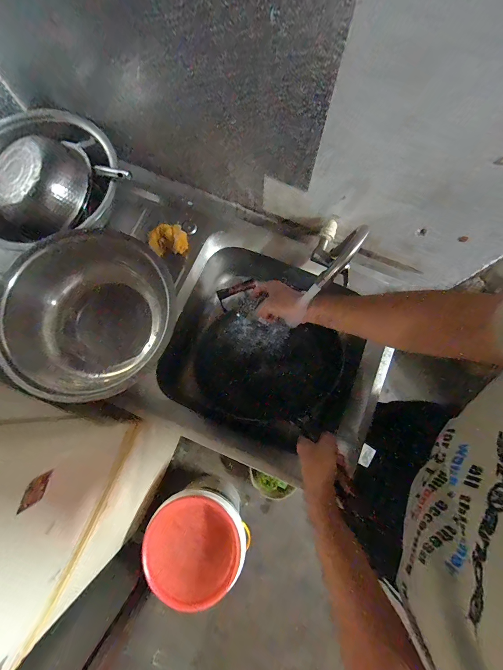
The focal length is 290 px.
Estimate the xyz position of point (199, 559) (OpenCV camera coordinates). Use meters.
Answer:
(-0.178, 0.770, 0.994)

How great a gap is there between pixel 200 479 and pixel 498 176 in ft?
4.373

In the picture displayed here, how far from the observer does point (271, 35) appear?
1.200 feet

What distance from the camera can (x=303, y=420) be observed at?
65.5 centimetres

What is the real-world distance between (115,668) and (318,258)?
168.8cm

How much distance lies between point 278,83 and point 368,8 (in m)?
0.142

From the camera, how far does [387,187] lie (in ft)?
1.619

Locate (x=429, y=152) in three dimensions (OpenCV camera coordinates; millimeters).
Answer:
(249, -257, 407)

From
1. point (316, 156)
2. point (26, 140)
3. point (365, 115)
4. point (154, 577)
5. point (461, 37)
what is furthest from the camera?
point (154, 577)

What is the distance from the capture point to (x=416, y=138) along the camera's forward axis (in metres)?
0.395

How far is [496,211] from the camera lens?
0.463 meters

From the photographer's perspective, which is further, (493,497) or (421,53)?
(421,53)

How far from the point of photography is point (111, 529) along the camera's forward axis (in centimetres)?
92.6

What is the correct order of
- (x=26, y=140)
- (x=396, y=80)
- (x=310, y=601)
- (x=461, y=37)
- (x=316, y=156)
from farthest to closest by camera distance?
(x=310, y=601) → (x=26, y=140) → (x=316, y=156) → (x=396, y=80) → (x=461, y=37)

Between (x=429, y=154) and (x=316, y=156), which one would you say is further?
(x=316, y=156)

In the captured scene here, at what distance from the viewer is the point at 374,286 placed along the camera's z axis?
68.7 centimetres

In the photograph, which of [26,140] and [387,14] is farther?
[26,140]

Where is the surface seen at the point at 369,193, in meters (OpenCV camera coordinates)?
(0.212, -0.255, 0.521)

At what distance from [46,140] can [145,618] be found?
177.5 cm

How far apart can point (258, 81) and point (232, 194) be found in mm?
273

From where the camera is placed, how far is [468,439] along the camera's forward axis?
0.320 m

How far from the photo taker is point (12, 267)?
584 mm

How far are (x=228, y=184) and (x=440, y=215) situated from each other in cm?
43.9
